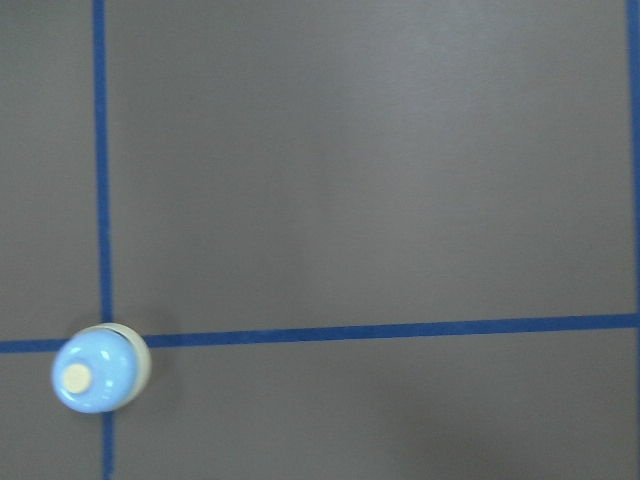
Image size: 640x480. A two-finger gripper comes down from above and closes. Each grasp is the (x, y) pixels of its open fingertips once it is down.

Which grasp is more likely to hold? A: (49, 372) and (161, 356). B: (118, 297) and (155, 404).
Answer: A

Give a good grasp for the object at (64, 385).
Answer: [[82, 314], [128, 417]]

